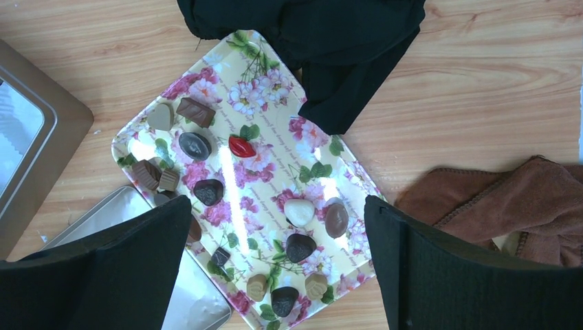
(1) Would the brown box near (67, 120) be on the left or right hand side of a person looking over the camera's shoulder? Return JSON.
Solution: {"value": "left"}
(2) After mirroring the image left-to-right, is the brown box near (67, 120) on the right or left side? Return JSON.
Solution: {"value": "right"}
